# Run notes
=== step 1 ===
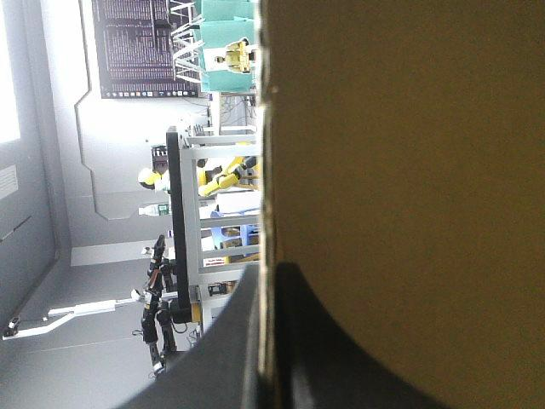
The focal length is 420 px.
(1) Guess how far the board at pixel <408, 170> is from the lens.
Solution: 0.15 metres.
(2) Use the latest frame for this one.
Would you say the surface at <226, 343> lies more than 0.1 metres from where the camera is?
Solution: No.
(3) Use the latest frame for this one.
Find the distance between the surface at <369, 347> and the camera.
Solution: 0.15 metres.
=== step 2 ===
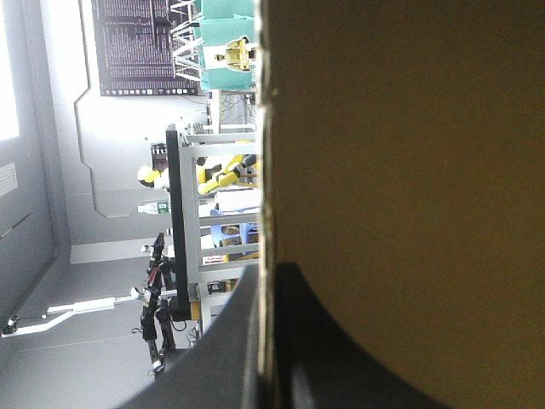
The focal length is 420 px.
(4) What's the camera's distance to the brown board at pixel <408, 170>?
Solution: 0.15 metres.
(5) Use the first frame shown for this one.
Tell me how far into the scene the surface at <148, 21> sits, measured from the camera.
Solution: 5.74 metres.
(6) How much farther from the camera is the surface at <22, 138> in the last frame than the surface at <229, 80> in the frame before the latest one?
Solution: 2.38 metres.
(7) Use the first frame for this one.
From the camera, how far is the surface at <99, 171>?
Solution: 5.97 metres.
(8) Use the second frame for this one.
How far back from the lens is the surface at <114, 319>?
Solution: 4.72 metres.
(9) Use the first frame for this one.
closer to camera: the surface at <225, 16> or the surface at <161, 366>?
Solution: The surface at <161, 366>.
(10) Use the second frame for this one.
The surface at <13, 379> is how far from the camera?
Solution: 3.85 metres.
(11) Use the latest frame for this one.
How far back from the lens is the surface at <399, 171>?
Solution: 0.15 metres.
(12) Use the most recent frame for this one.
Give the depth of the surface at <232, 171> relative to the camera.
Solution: 3.51 metres.
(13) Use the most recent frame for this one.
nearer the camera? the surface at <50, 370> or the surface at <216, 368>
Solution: The surface at <216, 368>.
